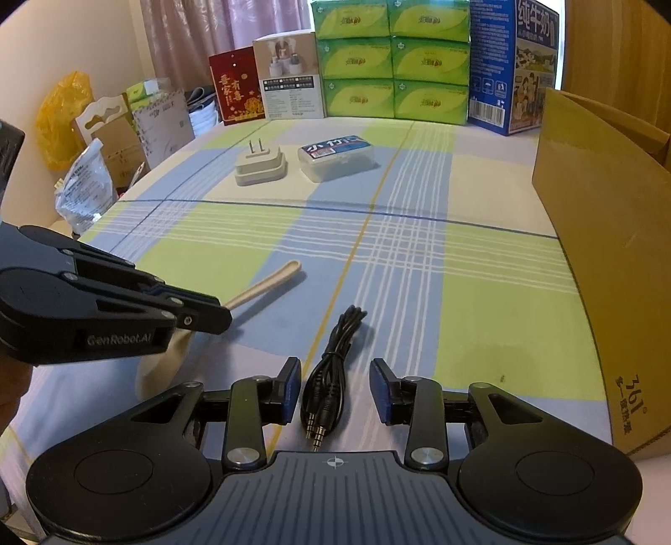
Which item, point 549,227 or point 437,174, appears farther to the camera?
point 437,174

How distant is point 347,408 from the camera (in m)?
0.160

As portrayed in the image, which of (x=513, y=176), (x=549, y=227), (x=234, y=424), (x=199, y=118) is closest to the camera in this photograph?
(x=234, y=424)

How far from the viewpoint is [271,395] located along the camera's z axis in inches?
3.79

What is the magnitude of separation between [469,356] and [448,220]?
14.9cm

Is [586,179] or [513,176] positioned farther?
[513,176]

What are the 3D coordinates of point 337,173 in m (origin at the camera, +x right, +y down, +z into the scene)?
(0.004, -0.137, 0.351)

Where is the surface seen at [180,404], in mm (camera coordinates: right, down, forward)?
(-42, 31, 75)

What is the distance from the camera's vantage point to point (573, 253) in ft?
0.697

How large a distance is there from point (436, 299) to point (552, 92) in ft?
0.858

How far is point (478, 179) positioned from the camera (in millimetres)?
331

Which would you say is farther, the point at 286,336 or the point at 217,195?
the point at 217,195

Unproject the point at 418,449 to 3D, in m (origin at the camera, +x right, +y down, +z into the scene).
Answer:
(0.018, 0.033, 0.058)

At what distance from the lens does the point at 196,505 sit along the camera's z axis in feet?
0.131

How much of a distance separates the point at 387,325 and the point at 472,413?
125mm

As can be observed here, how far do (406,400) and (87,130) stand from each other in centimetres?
156.1

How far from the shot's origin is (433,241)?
25.9 cm

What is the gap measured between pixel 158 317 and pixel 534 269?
0.265 meters

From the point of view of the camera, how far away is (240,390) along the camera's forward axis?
0.088 metres

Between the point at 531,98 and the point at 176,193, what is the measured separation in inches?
24.61

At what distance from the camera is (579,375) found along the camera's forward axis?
15.3 centimetres

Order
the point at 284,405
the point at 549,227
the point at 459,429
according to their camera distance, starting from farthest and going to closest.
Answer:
the point at 549,227 > the point at 459,429 > the point at 284,405

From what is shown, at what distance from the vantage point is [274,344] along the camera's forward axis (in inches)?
7.87
